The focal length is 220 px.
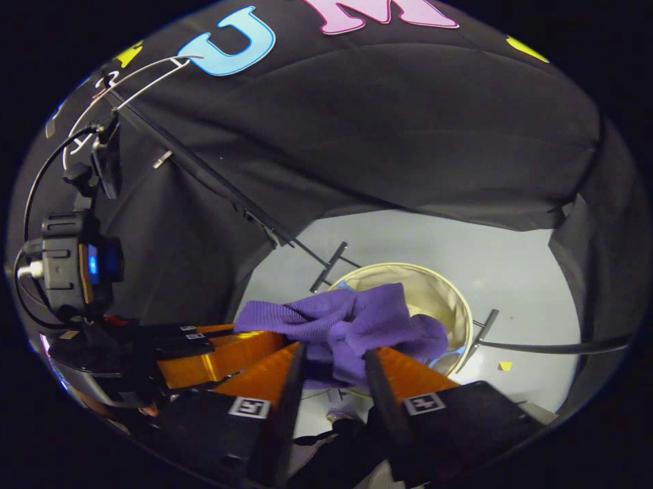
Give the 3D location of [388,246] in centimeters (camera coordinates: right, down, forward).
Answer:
(23.0, 0.9, 78.4)

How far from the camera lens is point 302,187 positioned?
932mm

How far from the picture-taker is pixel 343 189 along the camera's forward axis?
87.2cm

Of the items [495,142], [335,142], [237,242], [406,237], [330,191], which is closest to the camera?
[495,142]

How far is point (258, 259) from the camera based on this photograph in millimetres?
1387

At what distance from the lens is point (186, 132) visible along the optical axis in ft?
2.230

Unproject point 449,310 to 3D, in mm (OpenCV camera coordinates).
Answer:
(253, 151, 378)

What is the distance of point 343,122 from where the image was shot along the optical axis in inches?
22.68

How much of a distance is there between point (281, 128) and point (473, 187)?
0.695 meters

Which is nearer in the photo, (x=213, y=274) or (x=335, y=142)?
(x=335, y=142)

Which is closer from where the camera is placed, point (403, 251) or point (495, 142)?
point (495, 142)

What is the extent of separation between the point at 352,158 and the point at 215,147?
0.609m

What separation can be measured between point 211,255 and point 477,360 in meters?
1.349

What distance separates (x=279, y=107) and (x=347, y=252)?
673 millimetres

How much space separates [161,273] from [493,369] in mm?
1465

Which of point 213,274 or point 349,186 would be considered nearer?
point 349,186

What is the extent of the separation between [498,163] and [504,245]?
29.0 cm

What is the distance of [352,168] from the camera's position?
0.741 meters

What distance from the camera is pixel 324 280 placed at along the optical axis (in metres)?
0.888

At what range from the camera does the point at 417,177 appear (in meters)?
0.674

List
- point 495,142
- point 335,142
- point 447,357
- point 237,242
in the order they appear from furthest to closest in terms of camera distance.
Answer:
point 237,242, point 335,142, point 495,142, point 447,357

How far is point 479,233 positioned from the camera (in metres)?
0.582

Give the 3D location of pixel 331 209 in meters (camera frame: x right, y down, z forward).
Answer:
(0.024, -0.187, 1.015)
